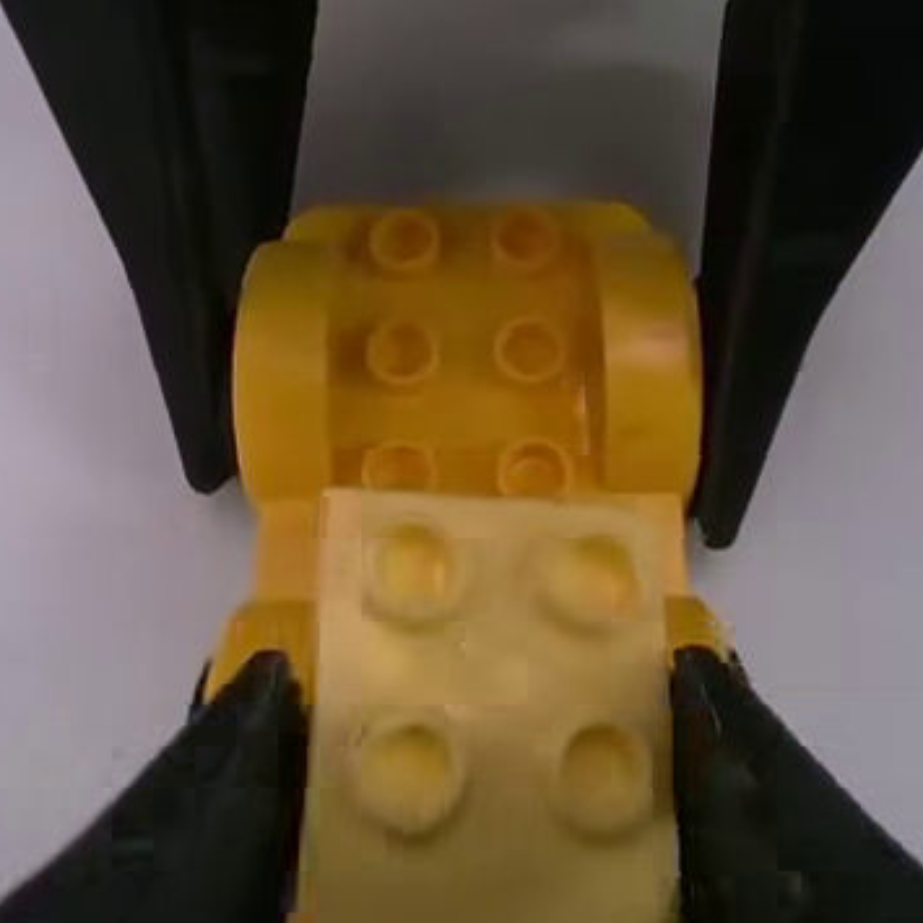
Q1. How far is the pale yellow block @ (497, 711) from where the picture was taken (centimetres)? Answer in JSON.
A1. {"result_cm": 9}

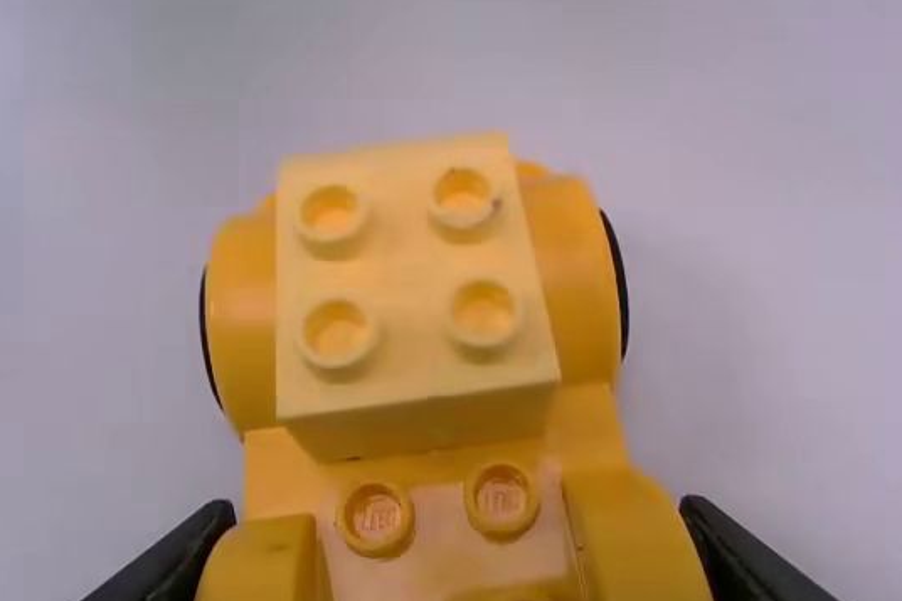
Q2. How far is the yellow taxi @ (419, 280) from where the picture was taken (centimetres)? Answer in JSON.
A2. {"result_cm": 8}

